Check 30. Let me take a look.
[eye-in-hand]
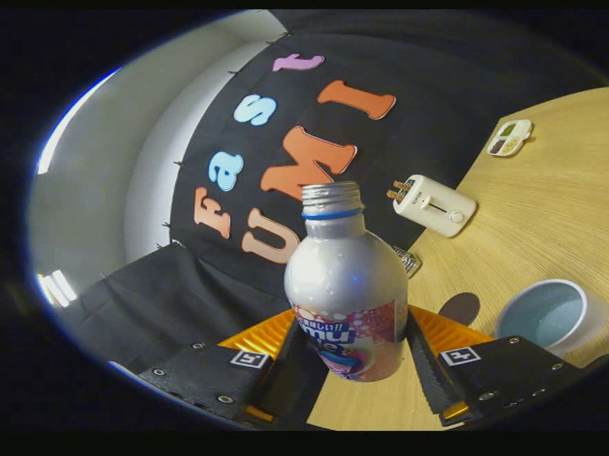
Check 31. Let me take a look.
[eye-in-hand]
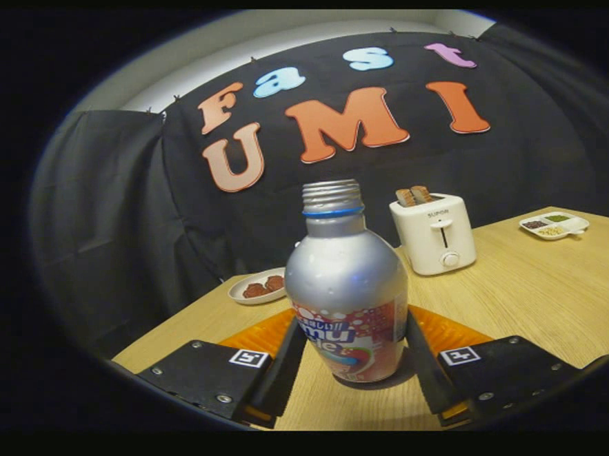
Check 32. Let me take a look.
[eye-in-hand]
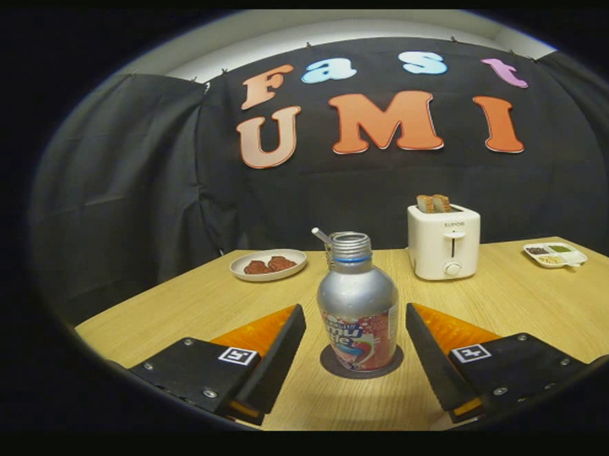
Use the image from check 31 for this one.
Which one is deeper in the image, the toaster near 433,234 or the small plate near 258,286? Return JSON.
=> {"answer": "small plate"}
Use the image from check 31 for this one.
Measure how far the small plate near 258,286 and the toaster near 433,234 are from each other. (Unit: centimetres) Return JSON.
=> {"answer_cm": 50.1}
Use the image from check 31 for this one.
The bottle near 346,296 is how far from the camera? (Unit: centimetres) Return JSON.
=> {"answer_cm": 9.2}
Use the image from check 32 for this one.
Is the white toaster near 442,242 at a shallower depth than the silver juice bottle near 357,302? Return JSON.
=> {"answer": false}
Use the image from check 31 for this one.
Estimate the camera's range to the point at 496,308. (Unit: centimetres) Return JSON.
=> {"answer_cm": 20.2}
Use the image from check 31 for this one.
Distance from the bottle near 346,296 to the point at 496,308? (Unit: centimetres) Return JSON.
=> {"answer_cm": 27.3}
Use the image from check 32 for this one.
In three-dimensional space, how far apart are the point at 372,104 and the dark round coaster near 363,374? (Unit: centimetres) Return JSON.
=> {"answer_cm": 86.4}
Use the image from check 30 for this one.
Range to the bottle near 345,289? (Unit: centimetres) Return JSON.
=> {"answer_cm": 9.2}
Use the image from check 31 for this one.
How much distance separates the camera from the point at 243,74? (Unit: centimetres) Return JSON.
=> {"answer_cm": 78.1}
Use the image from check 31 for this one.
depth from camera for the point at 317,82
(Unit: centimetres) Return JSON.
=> {"answer_cm": 68.2}
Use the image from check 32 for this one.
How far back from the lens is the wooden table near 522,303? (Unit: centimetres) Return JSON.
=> {"answer_cm": 21.1}
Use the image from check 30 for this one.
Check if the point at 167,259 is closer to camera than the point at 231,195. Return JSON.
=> {"answer": false}
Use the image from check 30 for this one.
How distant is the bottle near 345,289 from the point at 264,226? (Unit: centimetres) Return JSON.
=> {"answer_cm": 105.4}
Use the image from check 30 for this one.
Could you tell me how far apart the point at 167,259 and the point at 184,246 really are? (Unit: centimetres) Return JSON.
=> {"answer_cm": 17.5}
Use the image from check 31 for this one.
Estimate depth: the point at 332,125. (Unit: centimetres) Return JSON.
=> {"answer_cm": 70.9}
